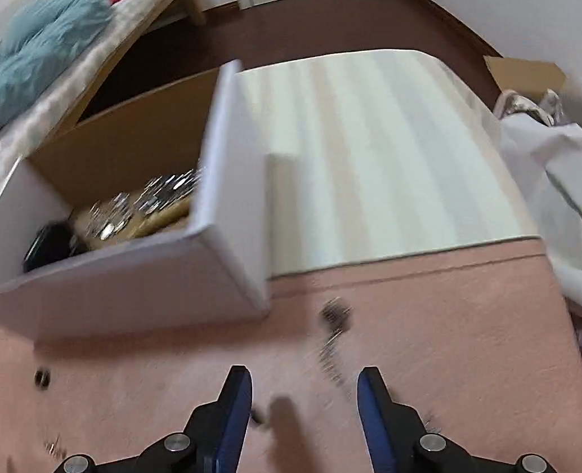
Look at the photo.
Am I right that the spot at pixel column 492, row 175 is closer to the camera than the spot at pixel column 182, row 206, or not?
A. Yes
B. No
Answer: A. Yes
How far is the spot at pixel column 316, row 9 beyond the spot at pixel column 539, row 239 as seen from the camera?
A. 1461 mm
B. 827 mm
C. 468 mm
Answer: A. 1461 mm
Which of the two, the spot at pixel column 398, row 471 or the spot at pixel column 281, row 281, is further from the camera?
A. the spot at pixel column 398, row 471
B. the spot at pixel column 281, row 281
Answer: B. the spot at pixel column 281, row 281
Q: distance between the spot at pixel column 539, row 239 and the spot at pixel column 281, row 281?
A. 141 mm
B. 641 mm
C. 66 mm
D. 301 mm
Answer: A. 141 mm
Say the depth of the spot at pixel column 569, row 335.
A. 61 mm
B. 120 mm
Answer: B. 120 mm
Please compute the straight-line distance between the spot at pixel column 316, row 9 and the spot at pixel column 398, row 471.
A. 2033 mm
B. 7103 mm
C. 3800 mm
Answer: A. 2033 mm
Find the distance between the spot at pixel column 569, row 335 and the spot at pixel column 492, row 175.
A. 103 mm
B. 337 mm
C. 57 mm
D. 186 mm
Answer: A. 103 mm
